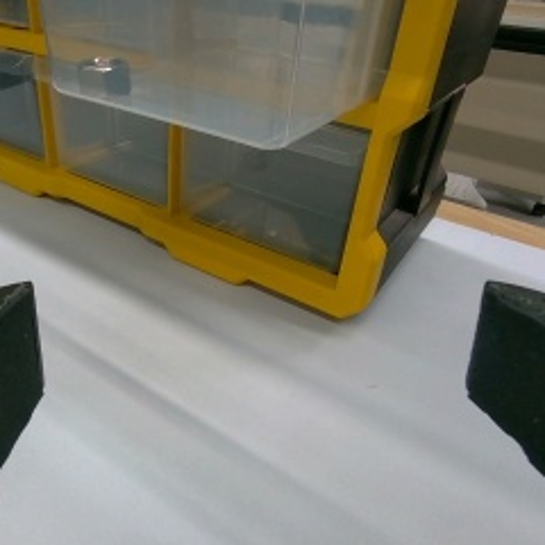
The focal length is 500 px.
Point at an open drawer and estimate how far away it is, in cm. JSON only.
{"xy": [221, 78], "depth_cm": 16.5}
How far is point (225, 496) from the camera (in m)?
0.181
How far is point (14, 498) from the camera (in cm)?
17.6
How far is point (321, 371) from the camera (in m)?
0.240
